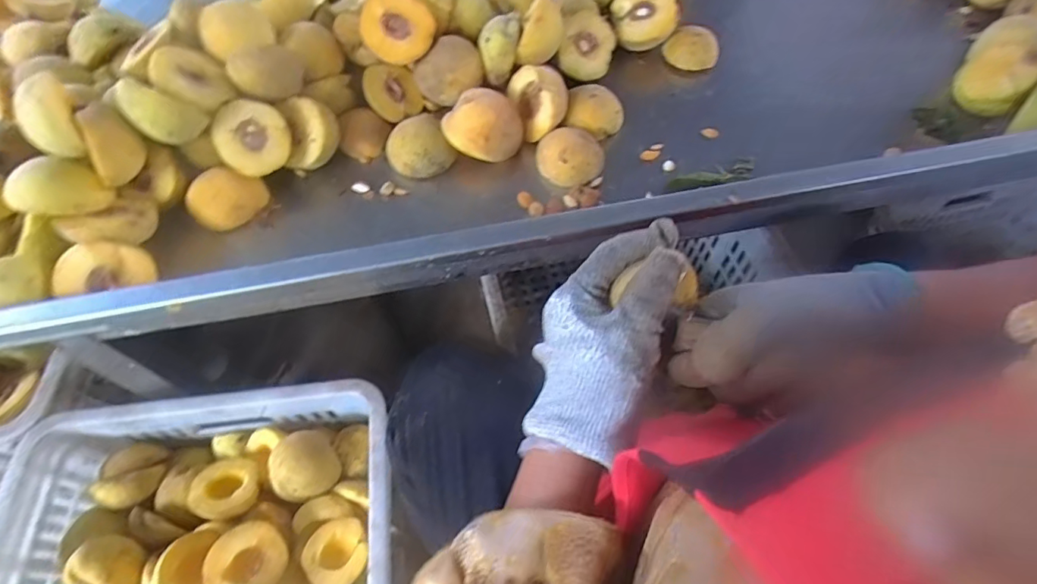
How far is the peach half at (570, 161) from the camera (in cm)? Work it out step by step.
Edges: (535, 156), (605, 156)
True span ≈ 6.8 cm
Apparent span = 605 − 535 = 70 px
Focal length ≈ 510 px
Distance from the camera = focal length × true span ÷ apparent span = 510 × 6.8 ÷ 70 = 49.5 cm
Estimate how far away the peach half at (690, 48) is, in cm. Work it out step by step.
Edges: (660, 49), (719, 49)
True span ≈ 6.7 cm
Apparent span = 719 − 660 = 59 px
Distance from the camera = focal length × true span ÷ apparent span = 510 × 6.7 ÷ 59 = 57.9 cm
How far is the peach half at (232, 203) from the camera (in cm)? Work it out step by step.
Edges: (184, 198), (270, 198)
True span ≈ 7.9 cm
Apparent span = 270 − 184 = 86 px
Distance from the camera = focal length × true span ÷ apparent span = 510 × 7.9 ÷ 86 = 46.8 cm
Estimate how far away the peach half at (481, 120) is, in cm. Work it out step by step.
Edges: (440, 125), (523, 125)
True span ≈ 8.0 cm
Apparent span = 523 − 440 = 83 px
Distance from the camera = focal length × true span ÷ apparent span = 510 × 8.0 ÷ 83 = 49.2 cm
